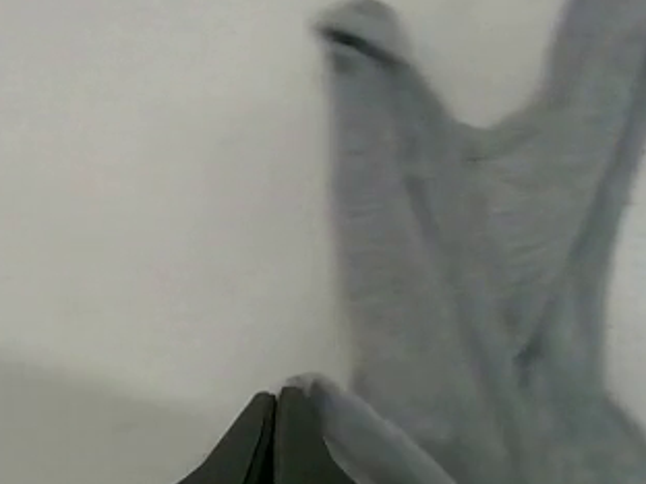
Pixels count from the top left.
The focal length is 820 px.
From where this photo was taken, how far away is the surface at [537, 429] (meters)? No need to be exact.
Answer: The z-distance from the camera to the surface at [537, 429] is 0.27 meters.
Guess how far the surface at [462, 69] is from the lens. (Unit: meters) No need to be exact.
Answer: The surface at [462, 69] lies at roughly 0.31 meters from the camera.
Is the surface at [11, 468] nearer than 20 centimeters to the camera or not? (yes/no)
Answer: no
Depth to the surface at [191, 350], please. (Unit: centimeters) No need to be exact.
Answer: The distance from the camera to the surface at [191, 350] is 35 centimeters.
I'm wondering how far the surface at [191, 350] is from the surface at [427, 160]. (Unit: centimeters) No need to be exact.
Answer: Measured point to point, the surface at [427, 160] and the surface at [191, 350] are 13 centimeters apart.
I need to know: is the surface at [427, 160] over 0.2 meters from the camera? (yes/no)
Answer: yes
